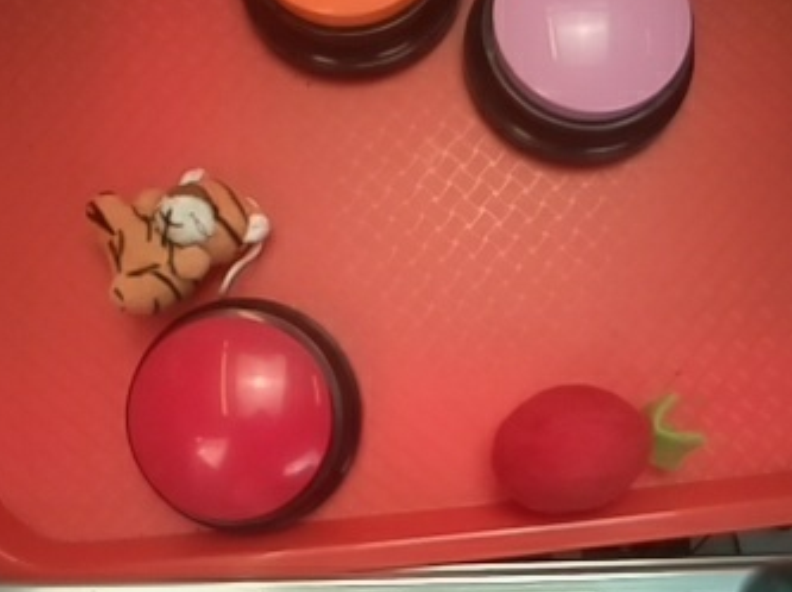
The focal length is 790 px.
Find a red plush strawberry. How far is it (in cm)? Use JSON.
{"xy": [576, 448], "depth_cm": 26.0}
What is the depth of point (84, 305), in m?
0.289
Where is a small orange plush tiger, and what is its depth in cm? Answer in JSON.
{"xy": [174, 241], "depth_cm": 26.6}
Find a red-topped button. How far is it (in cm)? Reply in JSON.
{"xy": [241, 412], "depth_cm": 25.7}
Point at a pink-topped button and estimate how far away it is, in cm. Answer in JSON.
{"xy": [586, 34], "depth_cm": 26.4}
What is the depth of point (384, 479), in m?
0.289
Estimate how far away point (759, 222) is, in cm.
29.7
